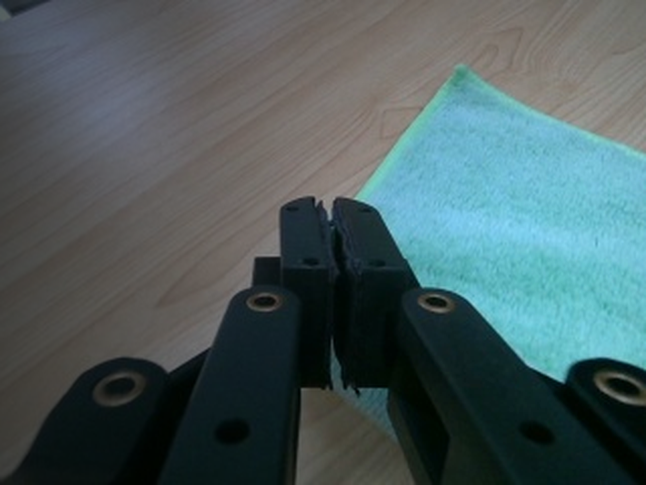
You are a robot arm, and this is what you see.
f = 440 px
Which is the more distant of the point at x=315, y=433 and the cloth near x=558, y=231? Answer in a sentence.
Of the two, the point at x=315, y=433 and the cloth near x=558, y=231, the farther is the cloth near x=558, y=231.
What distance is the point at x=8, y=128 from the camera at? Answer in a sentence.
In this image, the depth of the point at x=8, y=128 is roughly 20.1 centimetres.
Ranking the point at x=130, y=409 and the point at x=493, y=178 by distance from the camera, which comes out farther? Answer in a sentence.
In this photo, of the point at x=130, y=409 and the point at x=493, y=178, the more distant one is the point at x=493, y=178.
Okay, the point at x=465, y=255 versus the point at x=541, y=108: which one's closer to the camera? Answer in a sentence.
Weighing the point at x=465, y=255 against the point at x=541, y=108 for camera distance, the nearer is the point at x=465, y=255.
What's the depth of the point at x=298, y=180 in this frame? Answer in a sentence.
From the lens, the point at x=298, y=180 is about 19.4 centimetres away.
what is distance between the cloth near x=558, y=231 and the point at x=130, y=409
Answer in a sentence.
The segment joining the cloth near x=558, y=231 and the point at x=130, y=409 has a length of 18.2 centimetres.
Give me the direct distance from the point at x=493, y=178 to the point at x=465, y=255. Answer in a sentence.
The straight-line distance between the point at x=493, y=178 and the point at x=465, y=255 is 4.5 centimetres.
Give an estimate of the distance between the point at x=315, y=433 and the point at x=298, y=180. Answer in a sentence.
The point at x=315, y=433 and the point at x=298, y=180 are 10.4 centimetres apart.
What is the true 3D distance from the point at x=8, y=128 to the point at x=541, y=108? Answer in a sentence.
The point at x=8, y=128 and the point at x=541, y=108 sit about 26.4 centimetres from each other.
